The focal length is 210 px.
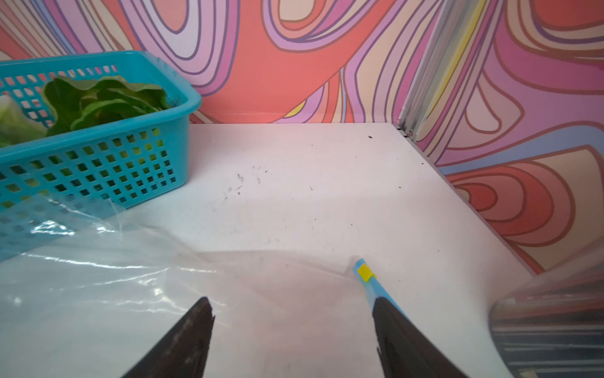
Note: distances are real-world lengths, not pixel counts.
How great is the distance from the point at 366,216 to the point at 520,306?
14.0 centimetres

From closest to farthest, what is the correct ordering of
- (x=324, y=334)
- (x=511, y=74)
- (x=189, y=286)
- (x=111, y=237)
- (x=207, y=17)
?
(x=324, y=334)
(x=189, y=286)
(x=111, y=237)
(x=511, y=74)
(x=207, y=17)

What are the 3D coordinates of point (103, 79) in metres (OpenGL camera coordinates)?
(-0.176, 0.095, -0.197)

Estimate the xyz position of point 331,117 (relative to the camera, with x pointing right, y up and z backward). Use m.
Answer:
(0.088, 0.147, -0.468)

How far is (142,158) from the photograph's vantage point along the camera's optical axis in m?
0.221

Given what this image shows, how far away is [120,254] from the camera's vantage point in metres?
0.210

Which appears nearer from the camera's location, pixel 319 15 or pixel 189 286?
pixel 189 286

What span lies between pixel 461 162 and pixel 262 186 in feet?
1.114

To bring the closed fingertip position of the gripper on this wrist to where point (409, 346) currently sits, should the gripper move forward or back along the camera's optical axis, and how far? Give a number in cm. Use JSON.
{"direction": "back", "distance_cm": 2.7}

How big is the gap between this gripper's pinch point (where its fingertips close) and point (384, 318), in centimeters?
3.8

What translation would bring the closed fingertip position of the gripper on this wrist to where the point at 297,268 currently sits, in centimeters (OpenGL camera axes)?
(0.5, -2.3, -11.4)

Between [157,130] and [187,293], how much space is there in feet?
0.487

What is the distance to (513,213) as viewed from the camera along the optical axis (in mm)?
282

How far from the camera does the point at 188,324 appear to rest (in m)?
0.076

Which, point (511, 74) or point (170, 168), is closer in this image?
point (170, 168)

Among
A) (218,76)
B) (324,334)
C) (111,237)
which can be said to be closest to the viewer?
(324,334)

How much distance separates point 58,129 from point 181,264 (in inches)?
6.15

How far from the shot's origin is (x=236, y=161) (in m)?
0.331

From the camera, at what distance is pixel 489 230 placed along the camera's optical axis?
256 mm

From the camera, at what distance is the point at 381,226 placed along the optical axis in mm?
253

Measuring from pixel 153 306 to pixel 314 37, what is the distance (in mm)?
426

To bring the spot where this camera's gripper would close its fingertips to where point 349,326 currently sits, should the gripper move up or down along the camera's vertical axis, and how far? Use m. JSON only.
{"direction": "down", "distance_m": 0.056}

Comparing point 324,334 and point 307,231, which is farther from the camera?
point 307,231

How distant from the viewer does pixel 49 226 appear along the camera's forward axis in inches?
8.18

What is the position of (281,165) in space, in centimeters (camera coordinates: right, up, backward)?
(-1.6, 3.3, -32.8)

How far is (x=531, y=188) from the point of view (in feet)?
0.857

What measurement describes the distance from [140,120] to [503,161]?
440 mm
